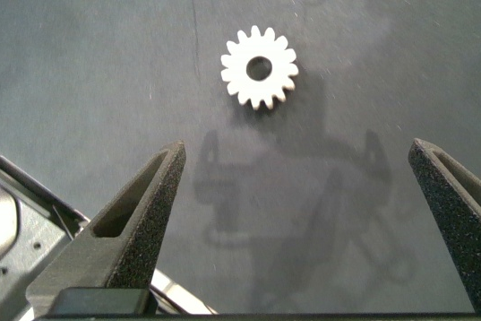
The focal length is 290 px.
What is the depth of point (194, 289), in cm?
22.5
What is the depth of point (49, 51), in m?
0.186
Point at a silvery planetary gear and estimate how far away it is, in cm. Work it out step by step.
Pixel: (260, 49)
Opposite edges: (226, 68), (297, 68)
Span in the image = 297 - 226 = 71 px
True span ≈ 3.9 cm
Depth = focal length · true span / span in the image = 290 · 3.9 / 71 = 15.9 cm
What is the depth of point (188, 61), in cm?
18.3
